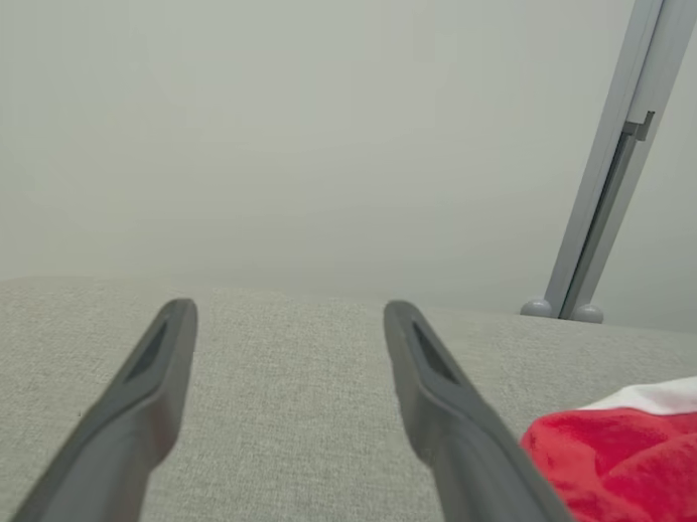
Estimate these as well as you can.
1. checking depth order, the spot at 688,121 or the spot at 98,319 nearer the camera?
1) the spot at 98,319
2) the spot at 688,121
1
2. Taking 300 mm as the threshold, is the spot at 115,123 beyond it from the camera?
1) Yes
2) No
1
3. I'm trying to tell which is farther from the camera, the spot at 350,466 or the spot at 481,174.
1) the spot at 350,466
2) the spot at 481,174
2
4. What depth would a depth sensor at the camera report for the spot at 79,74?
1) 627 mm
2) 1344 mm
1
